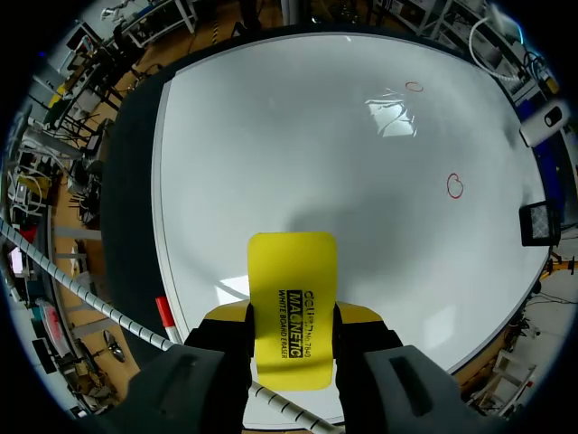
Input: how far is the eraser near <292, 271> from point <243, 297> in real life
I need it in inches. Number only.
Output: 3.9
Input: how far is point <247, 135> from point <371, 155> in real life
I need it in inches. Number only.
Output: 5.2
Input: how far is point <334, 221> from point <161, 333> in real life
I need it in inches. Number only.
Output: 9.8
Input: how far is point <150, 266> from point <368, 266> in real life
I need it in inches. Number only.
Output: 9.5
Input: Is the eraser near <292, 271> in excess of 2.1 inches from the lens?
Output: yep
